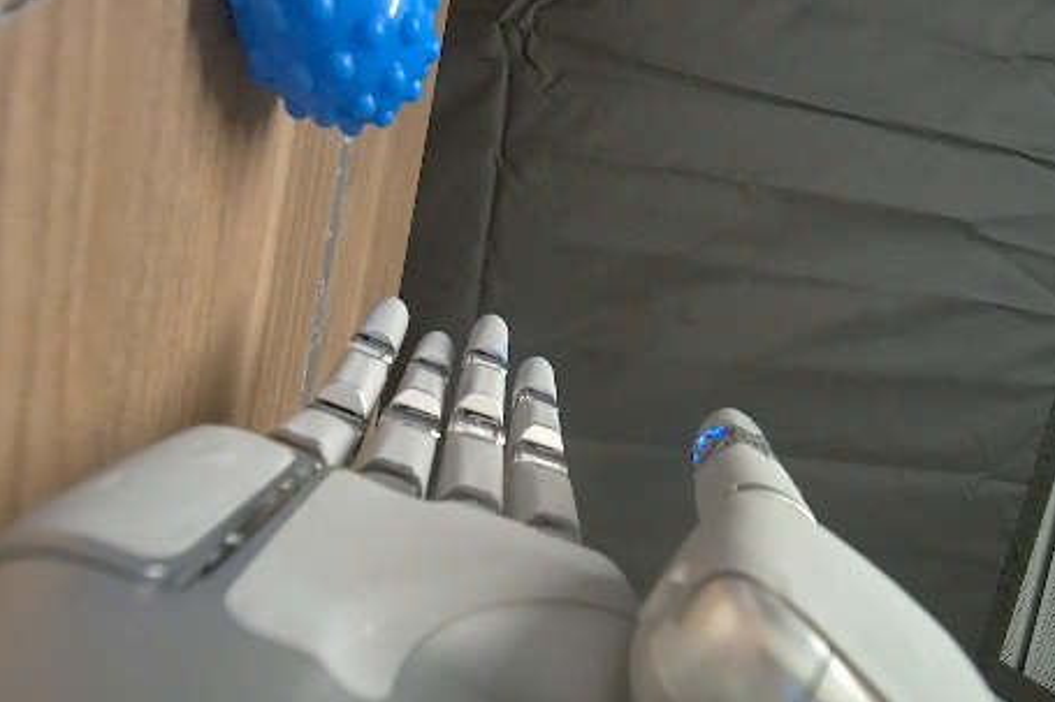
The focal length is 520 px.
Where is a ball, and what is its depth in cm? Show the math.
Pixel: (335, 28)
Edge pixels: (242, 41), (439, 41)
Span in the image = 439 - 242 = 197 px
True span ≈ 5.6 cm
Depth = focal length · true span / span in the image = 520 · 5.6 / 197 = 14.8 cm
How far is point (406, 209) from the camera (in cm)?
50.2
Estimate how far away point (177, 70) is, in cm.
13.8
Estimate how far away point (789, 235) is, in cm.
59.2
